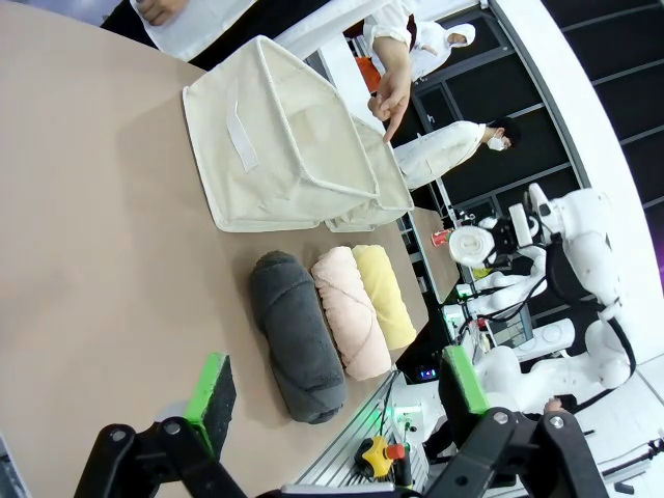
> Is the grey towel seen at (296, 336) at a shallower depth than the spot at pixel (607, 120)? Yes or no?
Yes.
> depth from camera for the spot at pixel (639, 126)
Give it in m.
Approx. 3.27 m.
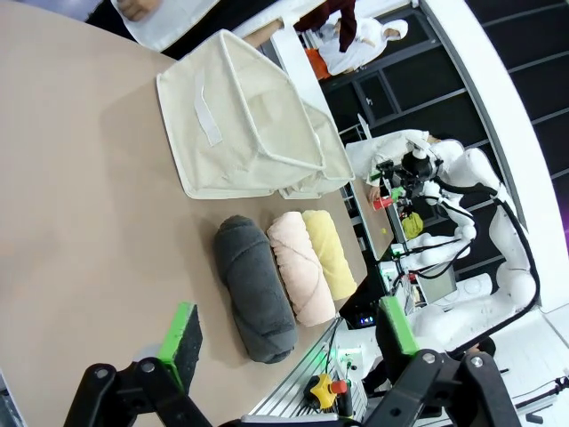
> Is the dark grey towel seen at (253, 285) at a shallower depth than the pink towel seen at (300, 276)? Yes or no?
Yes.
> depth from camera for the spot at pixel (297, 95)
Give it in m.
Approx. 0.65 m.
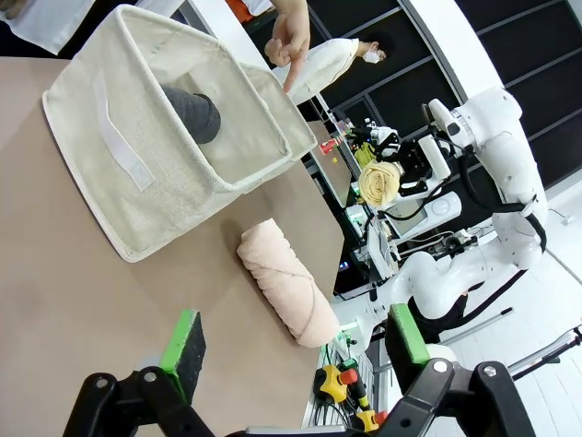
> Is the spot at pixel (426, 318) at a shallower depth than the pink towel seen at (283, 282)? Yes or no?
No.
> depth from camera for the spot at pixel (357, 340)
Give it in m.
Approx. 1.04 m.
